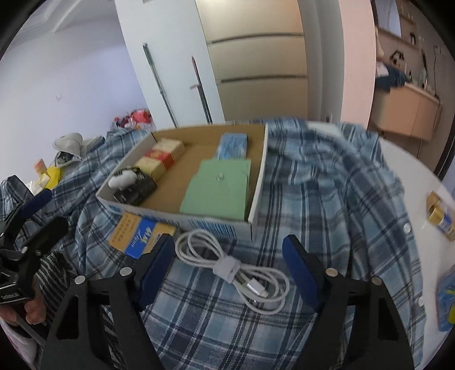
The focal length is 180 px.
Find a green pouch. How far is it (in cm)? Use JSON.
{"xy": [219, 188], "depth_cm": 19.9}
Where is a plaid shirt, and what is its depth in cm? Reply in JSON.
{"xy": [327, 199], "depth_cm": 19.0}
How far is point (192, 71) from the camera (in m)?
1.245
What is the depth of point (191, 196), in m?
0.196
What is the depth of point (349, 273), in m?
0.116
